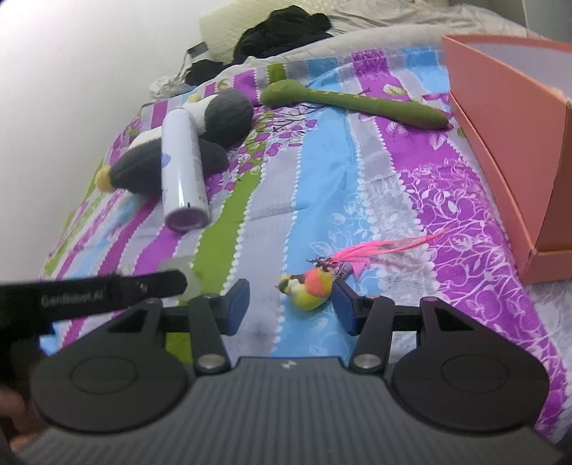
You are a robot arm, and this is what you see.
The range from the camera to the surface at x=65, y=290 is 87 mm.
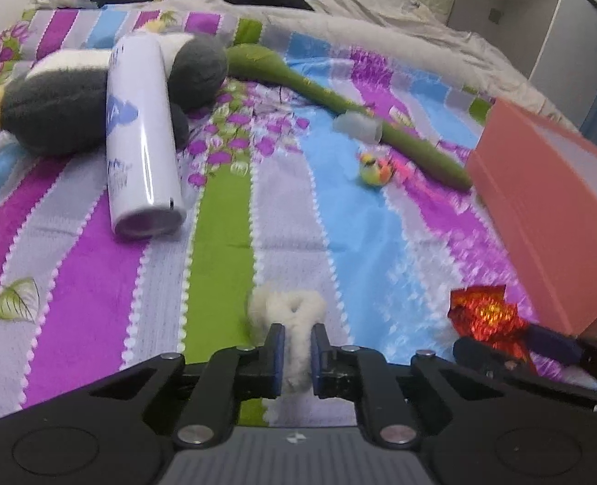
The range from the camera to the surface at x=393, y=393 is 72 mm.
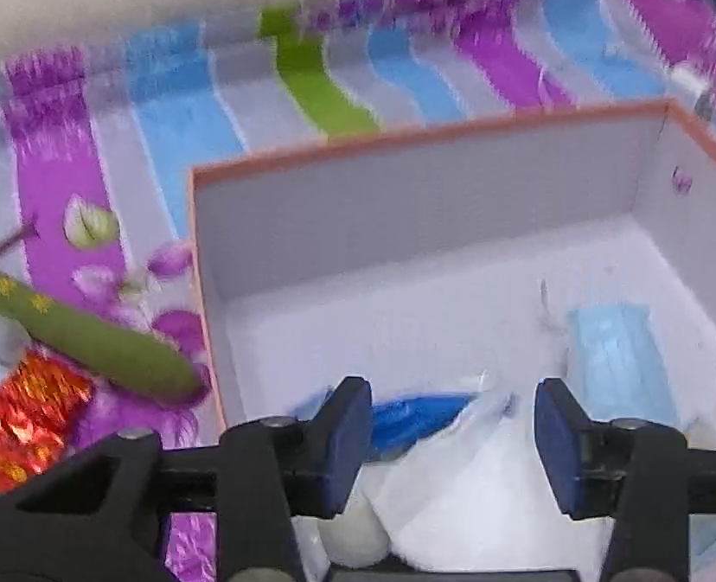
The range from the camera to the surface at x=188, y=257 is 457 mm.
